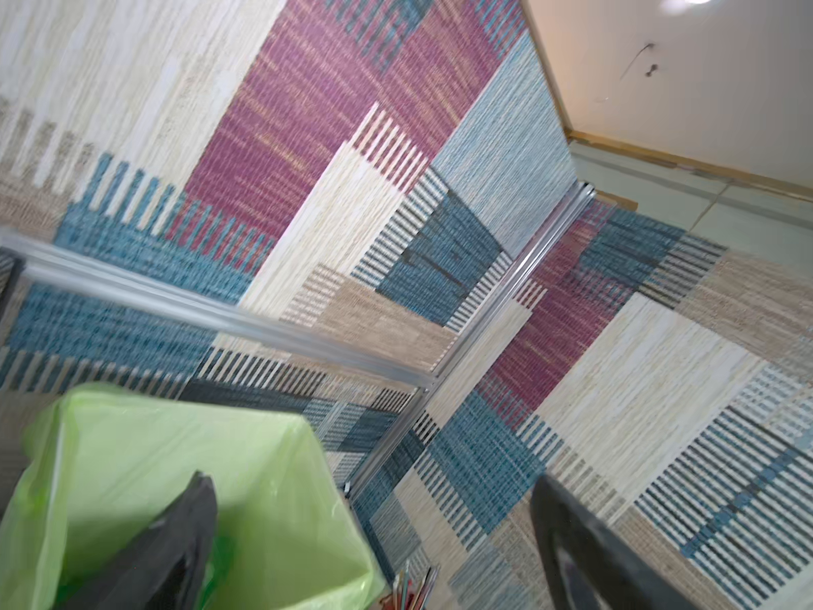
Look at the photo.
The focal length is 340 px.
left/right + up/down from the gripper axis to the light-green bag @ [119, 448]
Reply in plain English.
The sideways and vertical offset from the gripper's axis to the light-green bag @ [119, 448] is 262 millimeters left and 206 millimeters down.

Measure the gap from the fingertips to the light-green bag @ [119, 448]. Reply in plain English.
The light-green bag @ [119, 448] lies roughly 386 millimeters from the fingertips.

